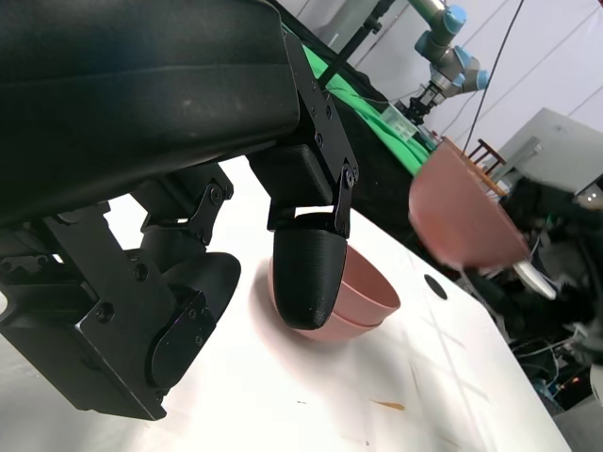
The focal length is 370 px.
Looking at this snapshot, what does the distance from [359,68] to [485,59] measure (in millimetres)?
696

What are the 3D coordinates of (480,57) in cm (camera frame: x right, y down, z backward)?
(93.9, -91.1, -200.4)

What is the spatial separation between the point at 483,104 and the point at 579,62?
0.528 metres

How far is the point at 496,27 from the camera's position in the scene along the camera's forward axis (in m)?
1.933

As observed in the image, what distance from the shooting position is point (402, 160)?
0.982 m

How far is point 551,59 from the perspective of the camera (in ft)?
6.614

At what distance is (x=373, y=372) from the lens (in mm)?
361

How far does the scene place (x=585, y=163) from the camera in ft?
4.489

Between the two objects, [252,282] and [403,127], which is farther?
[403,127]

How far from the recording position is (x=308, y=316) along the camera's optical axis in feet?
0.417

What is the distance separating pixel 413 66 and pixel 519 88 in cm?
66.2

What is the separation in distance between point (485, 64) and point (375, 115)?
1.401 metres

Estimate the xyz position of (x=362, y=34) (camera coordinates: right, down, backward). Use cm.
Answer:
(12.9, -44.6, -86.2)

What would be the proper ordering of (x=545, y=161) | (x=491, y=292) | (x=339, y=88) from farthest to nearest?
(x=545, y=161)
(x=339, y=88)
(x=491, y=292)

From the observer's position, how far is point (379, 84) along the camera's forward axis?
2000 mm

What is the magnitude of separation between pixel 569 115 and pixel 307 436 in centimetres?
256.7

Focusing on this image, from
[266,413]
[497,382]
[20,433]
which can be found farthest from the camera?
[497,382]

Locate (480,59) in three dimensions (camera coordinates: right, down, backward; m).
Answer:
(0.941, -0.903, -2.010)

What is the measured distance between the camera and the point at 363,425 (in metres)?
0.300

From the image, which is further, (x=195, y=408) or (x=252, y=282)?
(x=252, y=282)

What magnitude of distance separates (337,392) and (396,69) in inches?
77.44

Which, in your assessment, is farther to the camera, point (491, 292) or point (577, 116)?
point (577, 116)

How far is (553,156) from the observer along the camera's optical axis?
1.496 metres
